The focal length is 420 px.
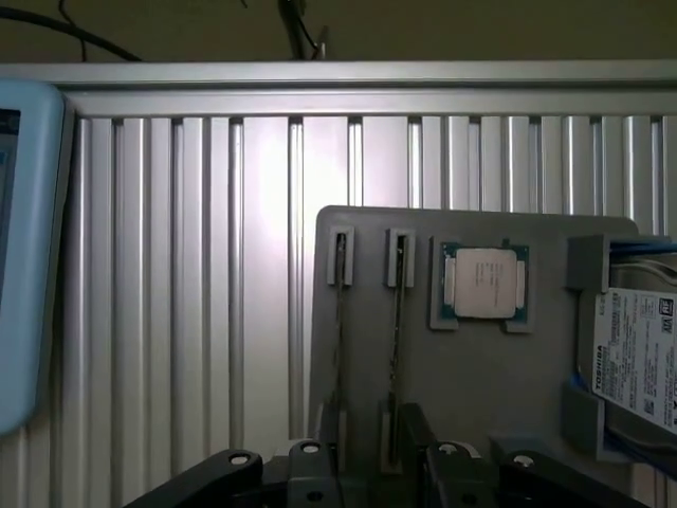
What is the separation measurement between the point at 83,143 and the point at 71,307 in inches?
4.33

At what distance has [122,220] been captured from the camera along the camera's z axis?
0.921ft

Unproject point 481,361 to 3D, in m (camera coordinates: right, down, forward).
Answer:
(0.092, 0.065, 0.265)

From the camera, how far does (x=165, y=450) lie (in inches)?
10.76

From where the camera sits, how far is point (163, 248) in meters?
0.276

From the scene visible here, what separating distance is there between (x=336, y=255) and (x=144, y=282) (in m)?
0.133

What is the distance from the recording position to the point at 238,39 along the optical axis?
1147mm

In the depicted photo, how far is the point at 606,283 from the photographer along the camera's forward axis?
22.8cm

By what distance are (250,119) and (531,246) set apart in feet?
0.653

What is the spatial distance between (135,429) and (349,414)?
0.142 metres

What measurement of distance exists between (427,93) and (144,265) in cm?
22.1

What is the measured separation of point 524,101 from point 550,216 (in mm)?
80

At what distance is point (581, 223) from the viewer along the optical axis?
267 mm

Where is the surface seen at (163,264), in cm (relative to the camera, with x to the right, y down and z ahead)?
(-11.6, 0.3, 27.6)

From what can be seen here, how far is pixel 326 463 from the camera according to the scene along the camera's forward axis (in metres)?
0.099

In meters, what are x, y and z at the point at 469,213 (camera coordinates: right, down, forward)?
(0.085, -0.029, 0.268)

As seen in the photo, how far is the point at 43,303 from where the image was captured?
0.803ft

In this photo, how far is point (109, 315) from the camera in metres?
0.274
